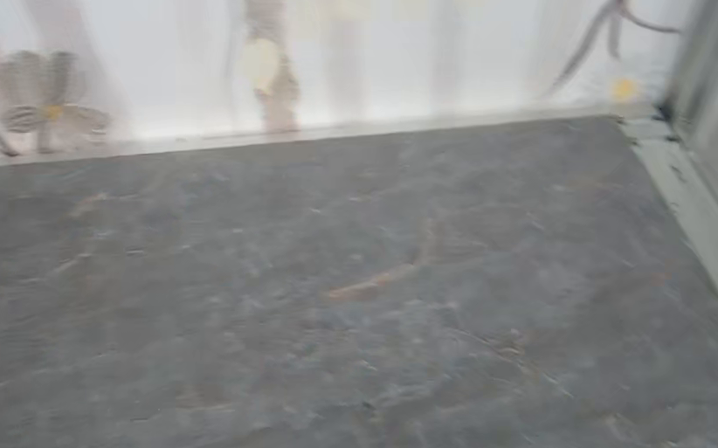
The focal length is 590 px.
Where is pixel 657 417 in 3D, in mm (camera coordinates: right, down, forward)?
(177, 111, 365)

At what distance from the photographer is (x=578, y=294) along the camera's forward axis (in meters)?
0.43

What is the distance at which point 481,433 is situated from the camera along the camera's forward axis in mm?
357

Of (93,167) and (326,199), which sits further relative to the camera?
(93,167)

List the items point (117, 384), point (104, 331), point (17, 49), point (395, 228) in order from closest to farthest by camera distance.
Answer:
point (117, 384) < point (104, 331) < point (395, 228) < point (17, 49)

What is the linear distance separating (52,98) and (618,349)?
0.52 m

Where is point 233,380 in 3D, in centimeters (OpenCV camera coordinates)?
(-8.4, 9.8, 38.0)

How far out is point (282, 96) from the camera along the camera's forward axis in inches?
22.59

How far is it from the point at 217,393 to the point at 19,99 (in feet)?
1.17

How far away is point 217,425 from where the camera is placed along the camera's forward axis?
358mm

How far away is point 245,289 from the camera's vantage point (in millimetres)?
432

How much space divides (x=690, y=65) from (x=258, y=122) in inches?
15.81

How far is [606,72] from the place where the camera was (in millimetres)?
597

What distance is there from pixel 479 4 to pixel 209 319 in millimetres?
347

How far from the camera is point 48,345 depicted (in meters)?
0.40

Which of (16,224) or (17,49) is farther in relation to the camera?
(17,49)

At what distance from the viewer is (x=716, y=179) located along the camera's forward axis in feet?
1.85

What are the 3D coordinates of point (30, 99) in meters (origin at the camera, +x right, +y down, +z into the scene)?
(-0.313, -0.109, 0.546)

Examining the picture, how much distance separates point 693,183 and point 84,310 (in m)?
0.52

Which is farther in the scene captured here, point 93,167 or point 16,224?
point 93,167

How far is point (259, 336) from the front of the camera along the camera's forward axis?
0.40m

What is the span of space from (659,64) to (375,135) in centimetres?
27.7

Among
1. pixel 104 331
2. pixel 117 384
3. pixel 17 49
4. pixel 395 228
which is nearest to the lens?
pixel 117 384
